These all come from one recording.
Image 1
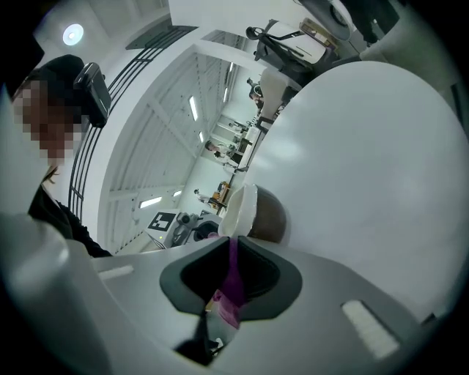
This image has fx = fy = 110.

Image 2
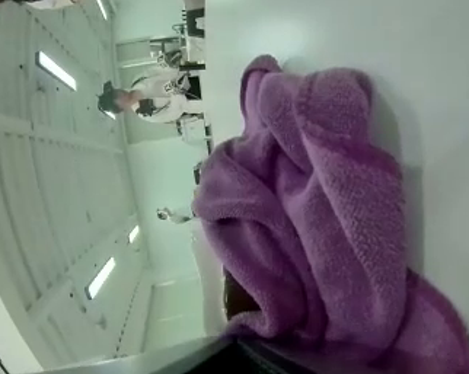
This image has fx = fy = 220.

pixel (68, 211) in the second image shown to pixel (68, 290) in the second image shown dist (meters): 1.06
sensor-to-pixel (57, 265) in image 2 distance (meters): 2.10
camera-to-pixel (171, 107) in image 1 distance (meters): 2.07
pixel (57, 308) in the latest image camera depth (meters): 1.83
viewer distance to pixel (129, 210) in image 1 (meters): 2.02
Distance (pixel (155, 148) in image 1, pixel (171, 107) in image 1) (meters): 1.03
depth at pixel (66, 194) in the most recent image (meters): 2.64
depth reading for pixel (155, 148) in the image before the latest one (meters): 2.28
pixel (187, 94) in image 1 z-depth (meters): 2.31
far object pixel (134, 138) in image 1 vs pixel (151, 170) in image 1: pixel (151, 170) in image 1
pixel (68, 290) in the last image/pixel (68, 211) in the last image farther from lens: pixel (68, 211) in the last image
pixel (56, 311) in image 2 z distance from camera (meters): 1.79
